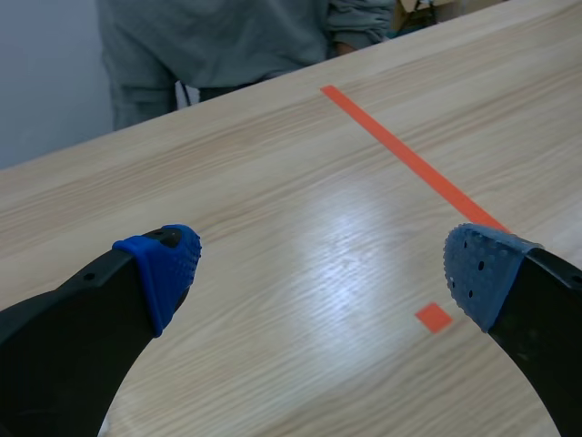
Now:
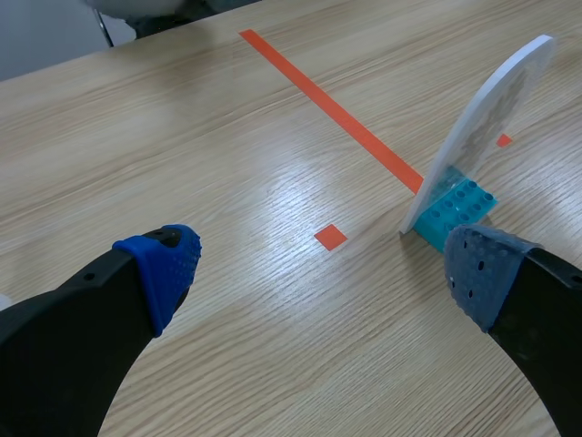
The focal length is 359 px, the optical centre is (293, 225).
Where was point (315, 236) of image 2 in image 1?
[415, 315]
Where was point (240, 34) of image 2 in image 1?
[321, 89]
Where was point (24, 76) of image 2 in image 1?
[115, 132]
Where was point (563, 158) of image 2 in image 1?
out of view
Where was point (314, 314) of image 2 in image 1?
[421, 414]
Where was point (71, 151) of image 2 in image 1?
[156, 208]
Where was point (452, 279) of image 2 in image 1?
on the gripper
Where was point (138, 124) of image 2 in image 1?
[221, 181]
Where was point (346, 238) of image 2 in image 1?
[450, 320]
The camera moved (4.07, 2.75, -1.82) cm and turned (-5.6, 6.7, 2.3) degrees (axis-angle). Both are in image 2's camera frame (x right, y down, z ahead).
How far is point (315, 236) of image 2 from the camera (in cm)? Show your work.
Same point in image 1: (415, 315)
Lens distortion: small
Corrected for the turn = (415, 315) rotated by (5.6, -6.7, -2.3) degrees = (371, 272)
Parallax in x = 371 - 315 = 56 px
Pixels from centre = 371 - 293 = 78 px
Depth = (focal length × move right - pixels from centre × move ahead) / parallax = (359 × 4.07 - 78 × (-1.82)) / 56 = (1461.13 - (-141.96)) / 56 = 1603.09 / 56 = 28.6 cm
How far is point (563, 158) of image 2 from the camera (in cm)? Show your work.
Same point in image 1: out of view, so can't triangulate
Estimated depth ≈ 33.3 cm
